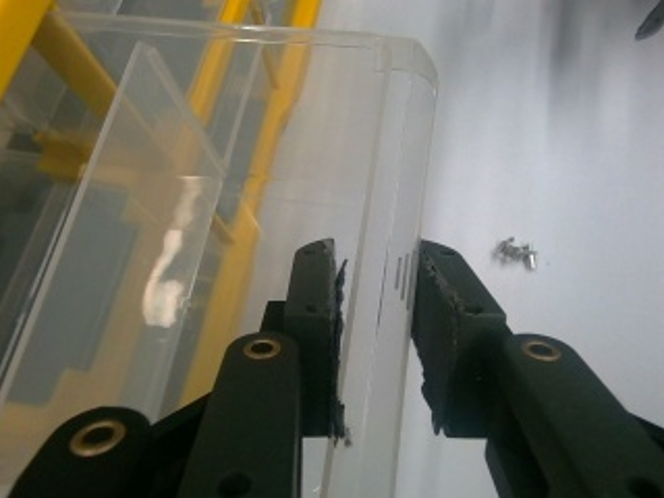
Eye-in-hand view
**Distance of pixel (179, 48) from the lens? I need it in inches.**
4.4 inches.

**What is the depth value of pixel (382, 191)? I need it in inches.**
3.4 inches.

**Pixel (295, 75) vs pixel (519, 81): is the first one nearer the camera?**
Yes.

